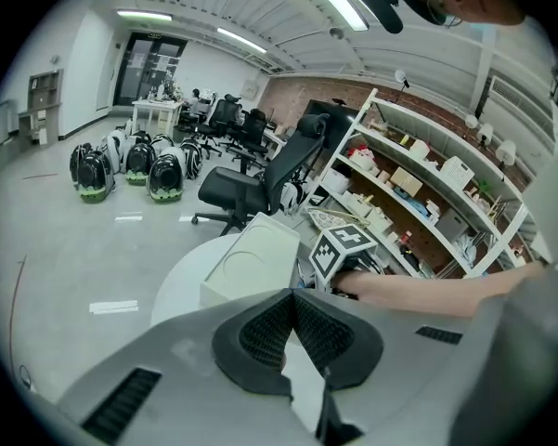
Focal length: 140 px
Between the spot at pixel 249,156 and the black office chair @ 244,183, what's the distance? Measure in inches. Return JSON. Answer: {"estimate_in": 21.5}
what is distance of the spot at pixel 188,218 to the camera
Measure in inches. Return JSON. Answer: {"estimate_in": 44.5}
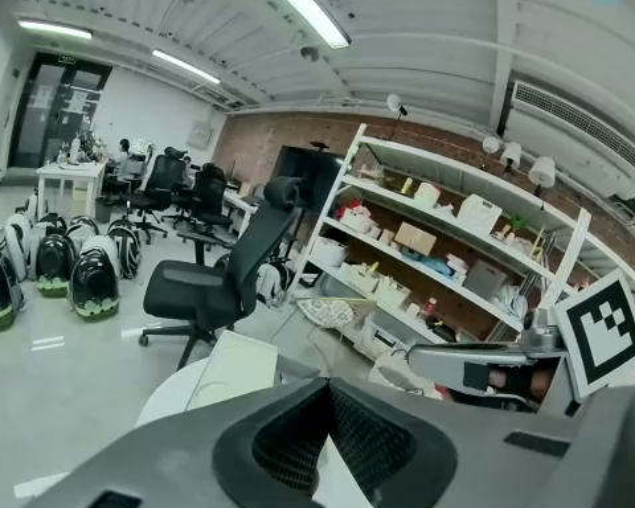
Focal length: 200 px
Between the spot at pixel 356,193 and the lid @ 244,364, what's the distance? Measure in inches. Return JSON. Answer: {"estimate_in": 83.9}
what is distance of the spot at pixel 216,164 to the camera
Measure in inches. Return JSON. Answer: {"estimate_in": 170.8}
